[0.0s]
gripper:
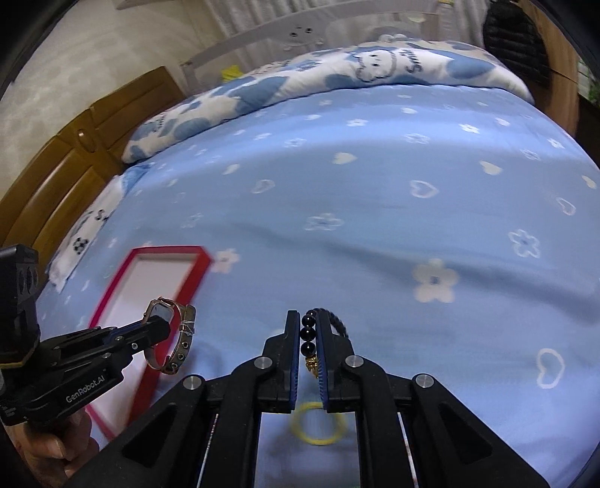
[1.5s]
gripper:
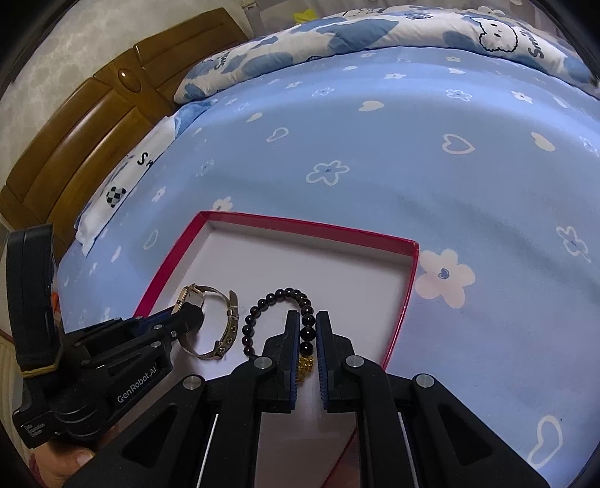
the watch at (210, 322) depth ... 176 mm
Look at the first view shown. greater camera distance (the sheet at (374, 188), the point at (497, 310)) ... The sheet at (374, 188)
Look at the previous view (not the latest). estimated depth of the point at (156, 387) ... 191 mm
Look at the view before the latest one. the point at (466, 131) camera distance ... 322 mm
